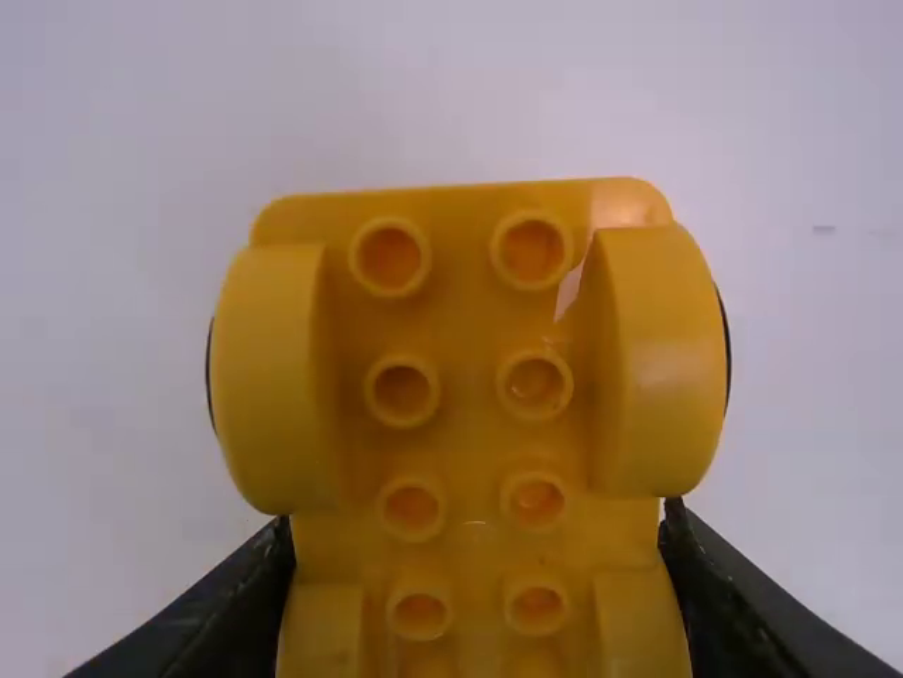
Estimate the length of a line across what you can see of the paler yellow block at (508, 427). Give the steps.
True size ≈ 6.1 cm
Edge pixels: (217, 427), (720, 427)
Size in pixels = 720 − 217 = 503 px
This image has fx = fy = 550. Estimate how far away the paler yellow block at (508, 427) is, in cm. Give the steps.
Distance from the camera = focal length × true size ÷ size in pixels = 550 × 6.1 ÷ 503 = 6.7 cm
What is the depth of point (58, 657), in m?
0.21
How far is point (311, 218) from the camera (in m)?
0.07
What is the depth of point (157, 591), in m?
0.20
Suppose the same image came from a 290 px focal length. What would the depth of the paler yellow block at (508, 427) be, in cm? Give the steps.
Distance from the camera = focal length × true size ÷ size in pixels = 290 × 6.1 ÷ 503 = 3.5 cm
